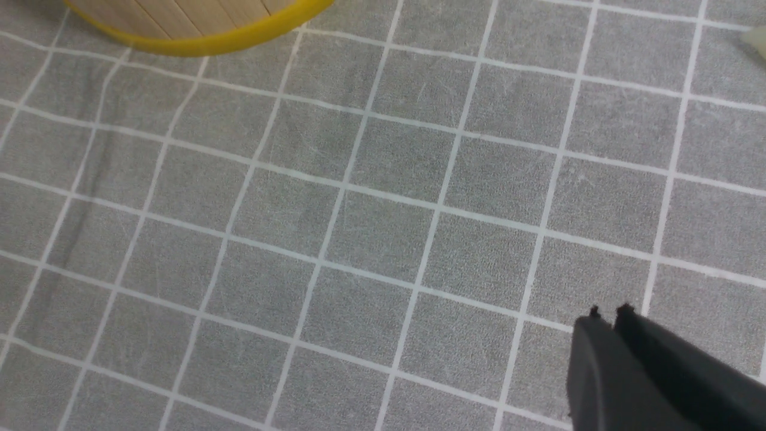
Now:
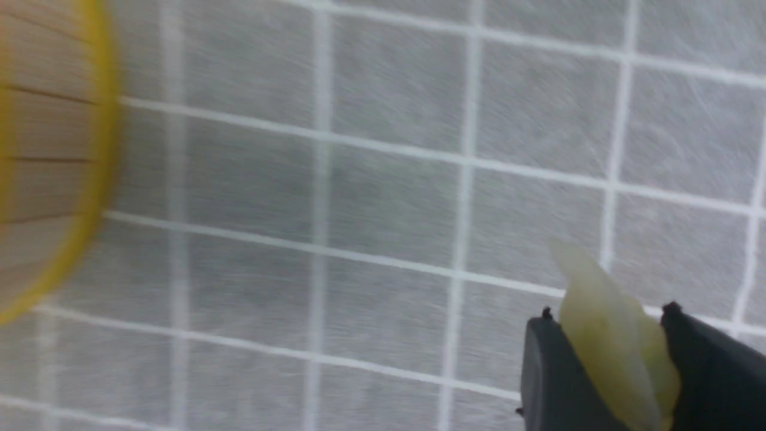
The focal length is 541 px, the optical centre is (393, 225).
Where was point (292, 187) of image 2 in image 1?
out of view
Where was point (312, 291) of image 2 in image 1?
[484, 26]
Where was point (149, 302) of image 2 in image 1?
[368, 35]
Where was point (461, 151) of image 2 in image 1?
out of view
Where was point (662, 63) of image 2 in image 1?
out of view
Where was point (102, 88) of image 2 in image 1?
out of view
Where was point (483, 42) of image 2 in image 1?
out of view
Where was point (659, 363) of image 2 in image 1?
on the gripper
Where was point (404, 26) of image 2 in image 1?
out of view
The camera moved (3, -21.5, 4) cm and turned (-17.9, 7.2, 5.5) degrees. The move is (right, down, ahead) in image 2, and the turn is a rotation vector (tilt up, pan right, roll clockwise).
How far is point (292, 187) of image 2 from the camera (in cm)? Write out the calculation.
In image 1: out of view, so can't triangulate
Depth: about 19.7 cm
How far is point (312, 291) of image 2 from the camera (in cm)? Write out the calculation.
In image 1: (484, 26)
Lens distortion: small
With the camera's turn undone = (484, 26) rotated by (17.9, -7.2, -5.5) degrees = (393, -201)
Parallax in y = -201 - 291 = -492 px
Pixels from centre = -201 - 225 = -426 px
Depth = (focal length * move down - pixels from centre * move ahead) / parallax = (541 * (-21.5) - (-426) * 4) / (-492) = (-11631.5 - (-1704)) / (-492) = -9927.5 / (-492) = 20.2 cm
